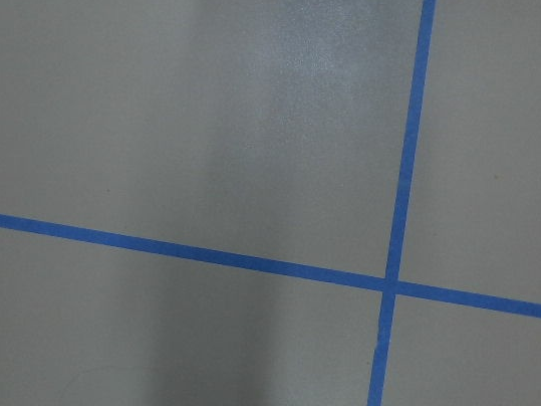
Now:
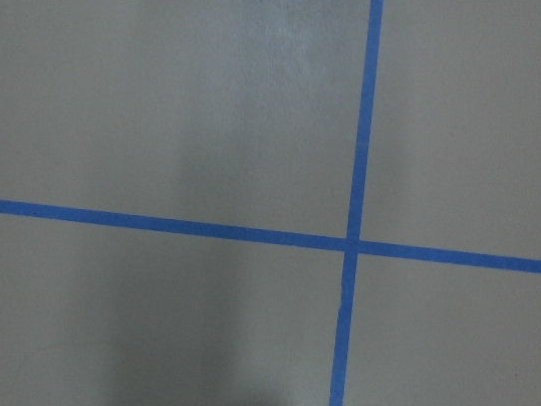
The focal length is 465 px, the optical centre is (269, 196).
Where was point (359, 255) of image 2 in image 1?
[397, 296]
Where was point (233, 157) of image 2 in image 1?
[275, 191]
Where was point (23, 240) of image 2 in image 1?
[71, 264]
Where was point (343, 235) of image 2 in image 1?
[382, 275]
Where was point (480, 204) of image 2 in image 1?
[524, 249]
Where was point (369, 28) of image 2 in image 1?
[417, 65]
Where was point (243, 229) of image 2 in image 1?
[282, 263]
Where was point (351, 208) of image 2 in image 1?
[391, 247]
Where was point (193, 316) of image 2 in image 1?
[230, 346]
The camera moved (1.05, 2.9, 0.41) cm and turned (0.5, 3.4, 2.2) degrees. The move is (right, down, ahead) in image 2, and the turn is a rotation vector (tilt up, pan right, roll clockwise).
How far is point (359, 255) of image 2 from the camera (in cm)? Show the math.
Same point in image 1: (397, 296)
Lens distortion: small
Corrected for the turn = (397, 296) rotated by (-0.5, -3.4, -2.2) degrees = (372, 294)
Disparity in y = 294 − 255 = 39 px
Pixels from centre = 294 − 196 = 98 px
Depth = (focal length × move down − pixels from centre × move ahead) ÷ disparity = (465 × 2.9 − 98 × 0.41) ÷ 39 = (1348.5 − 40.18) ÷ 39 = 1308.32 ÷ 39 = 33.5 cm
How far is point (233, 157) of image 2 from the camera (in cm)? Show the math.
Same point in image 1: (275, 191)
Lens distortion: small
Corrected for the turn = (275, 191) rotated by (-0.5, -3.4, -2.2) degrees = (247, 195)
Disparity in y = 195 − 157 = 38 px
Pixels from centre = 195 − 196 = -1 px
Depth = (focal length × move down − pixels from centre × move ahead) ÷ disparity = (465 × 2.9 − (-1) × 0.41) ÷ 38 = (1348.5 − (-0.41)) ÷ 38 = 1348.91 ÷ 38 = 35.5 cm
